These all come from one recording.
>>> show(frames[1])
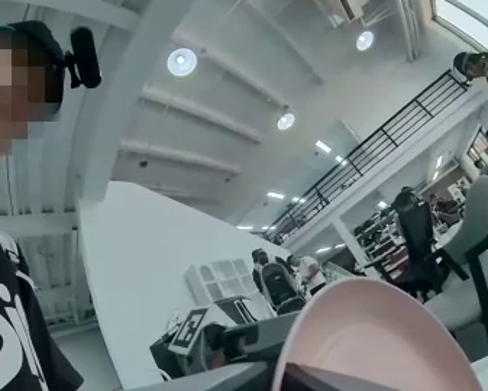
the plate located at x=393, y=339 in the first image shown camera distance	0.12 m.
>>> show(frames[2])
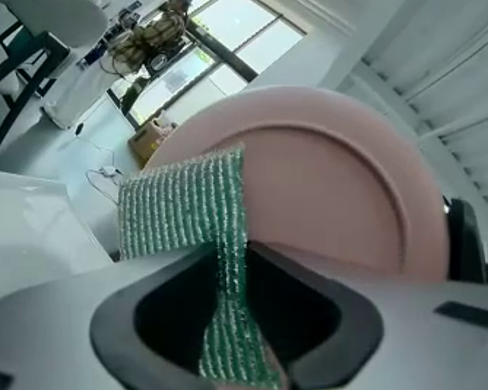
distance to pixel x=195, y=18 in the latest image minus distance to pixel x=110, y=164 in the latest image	2.02 m.
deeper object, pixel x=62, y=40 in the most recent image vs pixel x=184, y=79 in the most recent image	Pixel x=184, y=79 in the most recent image.
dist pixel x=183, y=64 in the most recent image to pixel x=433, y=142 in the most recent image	4.51 m.
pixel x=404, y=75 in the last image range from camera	1.63 m.
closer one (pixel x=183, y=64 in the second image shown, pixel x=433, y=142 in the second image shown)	Pixel x=433, y=142 in the second image shown.
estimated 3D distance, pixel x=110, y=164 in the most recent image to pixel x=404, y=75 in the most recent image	2.96 m.
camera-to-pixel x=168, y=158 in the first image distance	5.90 m.
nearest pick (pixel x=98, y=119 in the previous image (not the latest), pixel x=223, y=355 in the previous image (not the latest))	Pixel x=223, y=355 in the previous image (not the latest).
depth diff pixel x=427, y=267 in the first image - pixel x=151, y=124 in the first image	-3.95 m.
